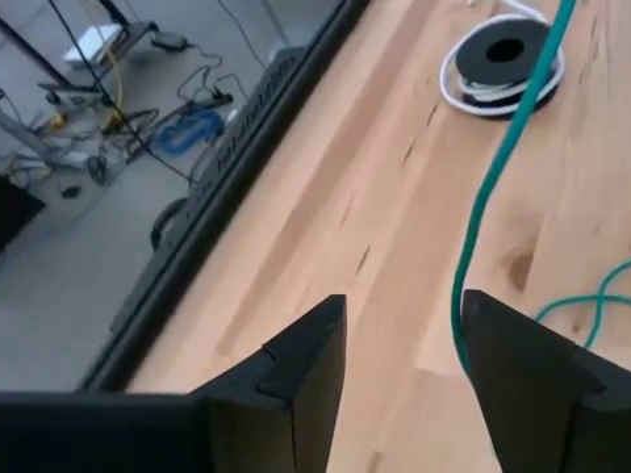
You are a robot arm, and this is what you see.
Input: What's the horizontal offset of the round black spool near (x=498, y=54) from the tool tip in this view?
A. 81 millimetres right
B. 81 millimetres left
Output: A. 81 millimetres right
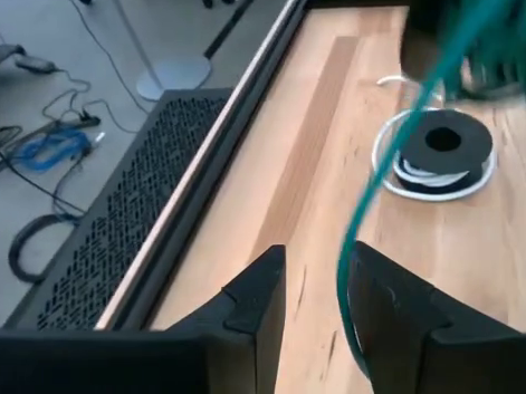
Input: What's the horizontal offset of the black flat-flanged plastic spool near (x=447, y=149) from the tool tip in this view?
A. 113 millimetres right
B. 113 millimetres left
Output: A. 113 millimetres right
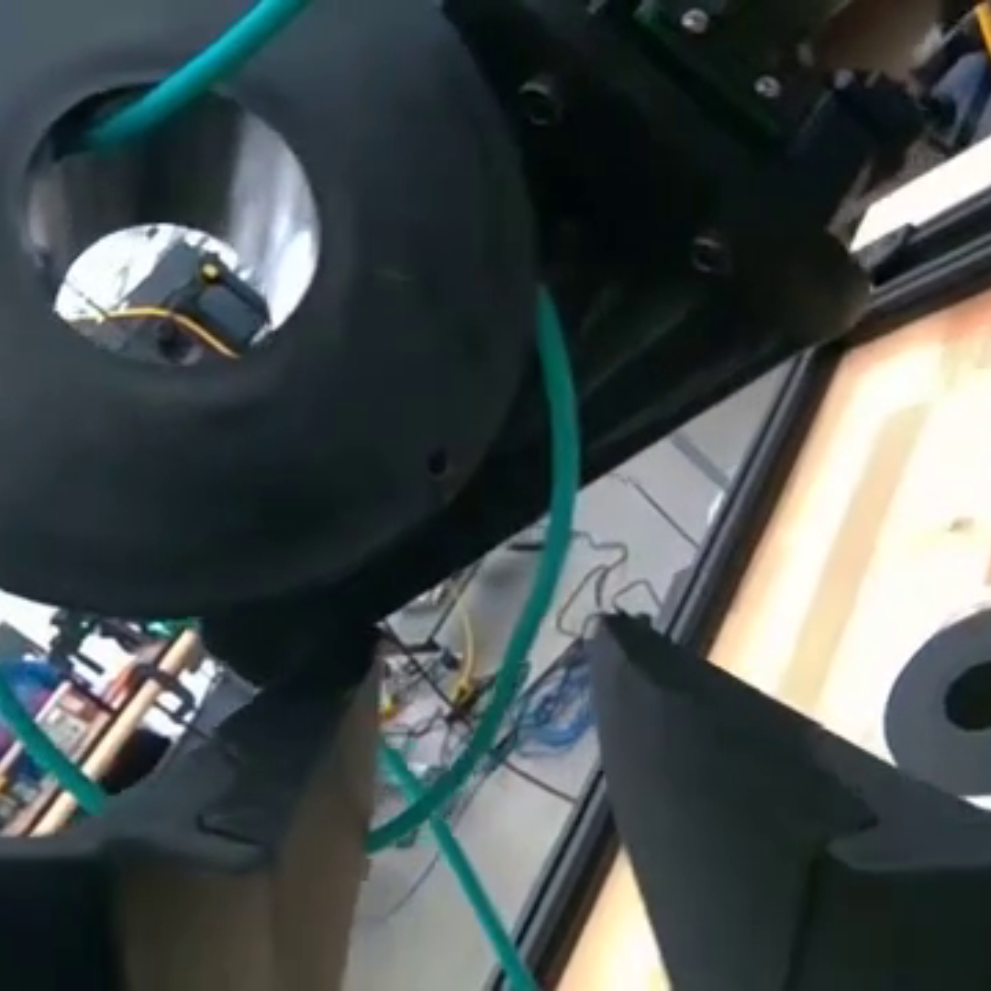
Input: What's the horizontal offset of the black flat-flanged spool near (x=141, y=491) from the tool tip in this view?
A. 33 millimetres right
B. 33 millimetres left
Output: B. 33 millimetres left
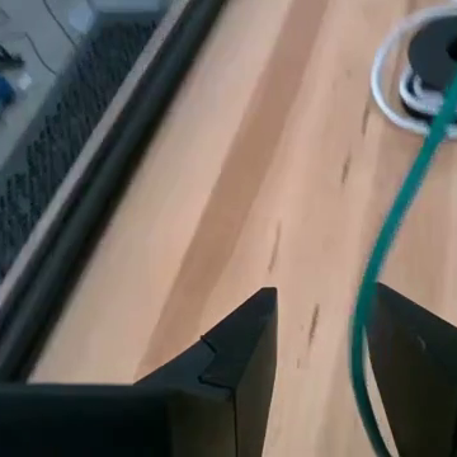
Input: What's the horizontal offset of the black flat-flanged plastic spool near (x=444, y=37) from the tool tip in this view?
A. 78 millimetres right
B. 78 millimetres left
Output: A. 78 millimetres right
